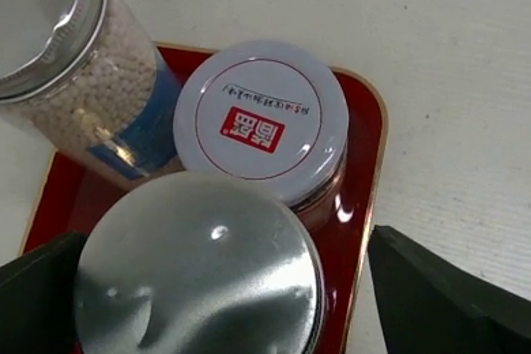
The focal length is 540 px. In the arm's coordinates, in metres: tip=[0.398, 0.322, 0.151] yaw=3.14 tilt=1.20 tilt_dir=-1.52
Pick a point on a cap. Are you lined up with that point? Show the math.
Cap: at (3, 4)
Where the gripper would land, going straight down: (228, 241)
Error right in the image ≈ -0.057 m
Error up in the image ≈ 0.064 m
Image right, in the arm's axes = (cos(yaw), sin(yaw)) = (cos(3.14), sin(3.14)) = (-1.000, 0.002)
Image up, in the arm's axes = (-sin(yaw), cos(yaw)) = (-0.002, -1.000)
Move = error right × image right + error up × image up = -0.057 × (-1.000, 0.002) + 0.064 × (-0.002, -1.000) = (0.057, -0.064) m
New position = tip + move = (0.398, 0.322) + (0.057, -0.064) = (0.455, 0.258) m
Distance to move = √(0.057² + (-0.064)²) = 0.086 m
Lined up (within 0.02 m)? 0.086 ≥ 0.02, so no
